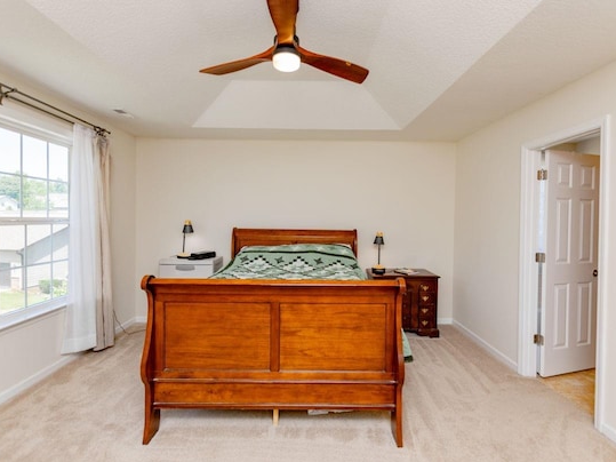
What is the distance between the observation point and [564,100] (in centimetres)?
239

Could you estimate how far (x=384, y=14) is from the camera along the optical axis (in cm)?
214

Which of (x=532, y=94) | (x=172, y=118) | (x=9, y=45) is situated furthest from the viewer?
(x=172, y=118)

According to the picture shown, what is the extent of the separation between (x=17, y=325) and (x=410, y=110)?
3.87 metres

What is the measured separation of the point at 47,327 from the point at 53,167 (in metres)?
1.46

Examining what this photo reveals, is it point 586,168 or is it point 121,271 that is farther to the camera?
point 121,271

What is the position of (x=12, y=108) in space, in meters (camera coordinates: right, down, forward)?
(-2.25, -0.94, 2.38)

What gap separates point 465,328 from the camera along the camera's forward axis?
3.86 m

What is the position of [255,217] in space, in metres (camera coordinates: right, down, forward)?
(-0.70, -0.18, 4.21)

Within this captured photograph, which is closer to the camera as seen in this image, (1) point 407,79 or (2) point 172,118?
(1) point 407,79

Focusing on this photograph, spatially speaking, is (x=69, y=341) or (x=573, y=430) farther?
(x=69, y=341)

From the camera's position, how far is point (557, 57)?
1965mm

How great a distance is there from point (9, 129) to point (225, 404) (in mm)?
2693

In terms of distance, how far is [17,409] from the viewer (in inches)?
89.0

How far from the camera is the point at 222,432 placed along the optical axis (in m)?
2.07

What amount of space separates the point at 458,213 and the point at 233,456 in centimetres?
363

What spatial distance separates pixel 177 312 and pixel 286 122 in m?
2.46

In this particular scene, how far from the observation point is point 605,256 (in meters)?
2.06

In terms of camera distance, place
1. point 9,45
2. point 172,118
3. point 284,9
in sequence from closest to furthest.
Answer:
point 284,9
point 9,45
point 172,118

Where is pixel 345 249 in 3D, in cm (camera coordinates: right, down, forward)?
(45, 22, 380)

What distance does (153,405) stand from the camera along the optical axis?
197 cm

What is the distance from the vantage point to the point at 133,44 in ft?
7.18

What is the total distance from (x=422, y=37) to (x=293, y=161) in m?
2.32
